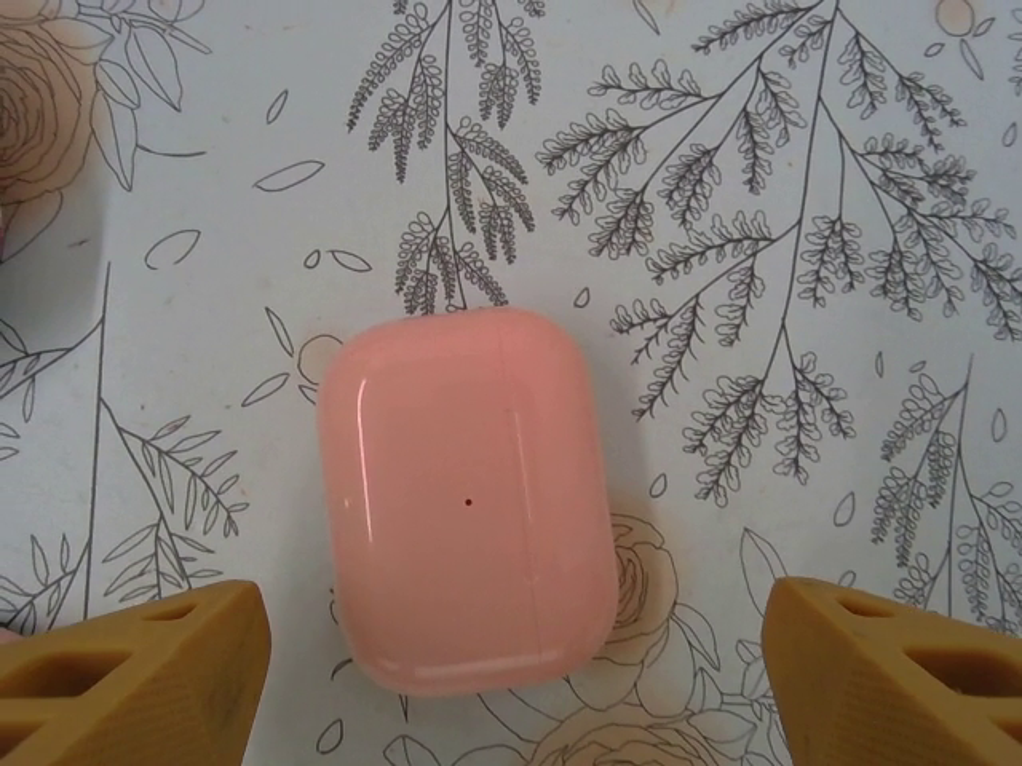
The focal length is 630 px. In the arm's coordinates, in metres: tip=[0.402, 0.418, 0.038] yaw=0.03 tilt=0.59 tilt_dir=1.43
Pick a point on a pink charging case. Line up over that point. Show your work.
Pink charging case: at (467, 498)
Spot straight below the gripper: (516, 610)
Error right in the picture ≈ -0.007 m
Error up in the picture ≈ 0.017 m
Picture right, in the arm's axes = (cos(yaw), sin(yaw)) = (cos(0.03), sin(0.03)) = (1.000, 0.030)
Picture up, in the arm's axes = (-sin(yaw), cos(yaw)) = (-0.030, 1.000)
Move = error right * picture right + error up * picture up = -0.007 * (1.000, 0.030) + 0.017 * (-0.030, 1.000) = (-0.008, 0.017) m
Goal = tip + move = (0.402, 0.418) + (-0.008, 0.017) = (0.394, 0.435) m
Length of the move = sqrt((-0.008)^2 + 0.017^2) = 0.019 m
Lined up already (within 0.02 m)? 0.019 < 0.02, so yes
